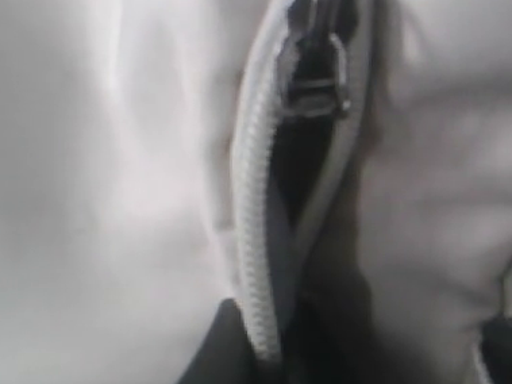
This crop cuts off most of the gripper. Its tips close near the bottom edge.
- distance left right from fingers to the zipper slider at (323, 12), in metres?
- right: 0.011 metres
